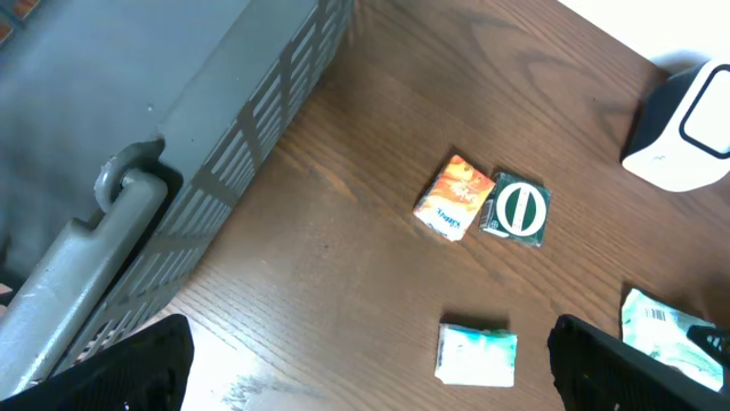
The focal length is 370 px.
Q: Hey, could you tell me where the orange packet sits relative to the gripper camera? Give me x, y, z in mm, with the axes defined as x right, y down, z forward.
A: (81, -2, 369)
